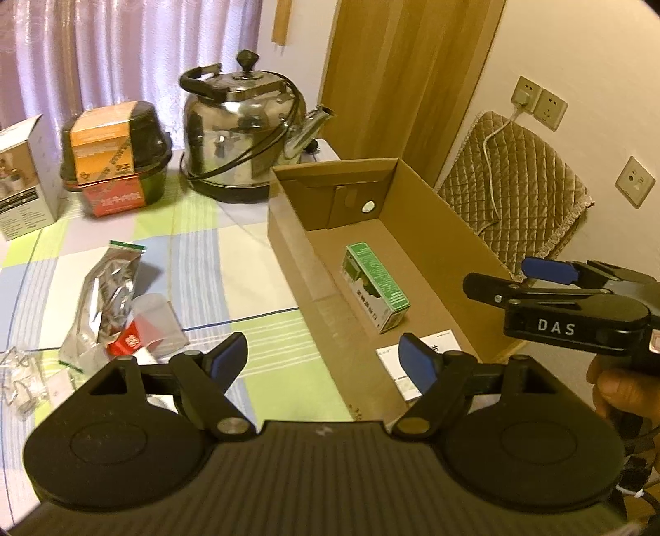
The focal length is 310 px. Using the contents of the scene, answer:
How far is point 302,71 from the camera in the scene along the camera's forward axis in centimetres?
71.4

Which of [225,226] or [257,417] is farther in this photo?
[225,226]

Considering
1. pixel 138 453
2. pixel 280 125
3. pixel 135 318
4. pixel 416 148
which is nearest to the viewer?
pixel 138 453

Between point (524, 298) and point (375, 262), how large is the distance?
0.839 ft

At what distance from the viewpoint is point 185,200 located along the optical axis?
506mm

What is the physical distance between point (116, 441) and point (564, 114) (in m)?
0.906

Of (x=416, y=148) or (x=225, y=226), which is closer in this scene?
(x=225, y=226)

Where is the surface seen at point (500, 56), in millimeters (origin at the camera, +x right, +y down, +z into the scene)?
(518, -607, 638)

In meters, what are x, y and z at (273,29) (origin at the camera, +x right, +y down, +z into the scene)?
(-0.169, -0.777, 0.794)

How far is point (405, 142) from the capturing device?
33.64 inches

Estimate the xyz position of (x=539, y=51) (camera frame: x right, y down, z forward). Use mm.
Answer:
(575, -565, 514)

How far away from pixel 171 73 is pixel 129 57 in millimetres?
236

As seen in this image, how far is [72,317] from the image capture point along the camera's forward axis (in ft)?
1.032

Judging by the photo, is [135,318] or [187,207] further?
[187,207]

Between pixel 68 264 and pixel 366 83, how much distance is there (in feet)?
2.428

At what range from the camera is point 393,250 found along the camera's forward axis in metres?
0.507

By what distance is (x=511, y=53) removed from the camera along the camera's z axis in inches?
23.56

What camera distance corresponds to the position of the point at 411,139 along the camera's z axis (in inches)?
33.52

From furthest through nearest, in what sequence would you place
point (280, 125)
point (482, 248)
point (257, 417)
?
point (280, 125), point (482, 248), point (257, 417)

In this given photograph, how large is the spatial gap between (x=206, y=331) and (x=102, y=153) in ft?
1.022

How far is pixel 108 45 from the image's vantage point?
2.704 feet

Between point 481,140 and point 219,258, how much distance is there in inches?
29.76

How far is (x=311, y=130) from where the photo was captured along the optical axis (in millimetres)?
444
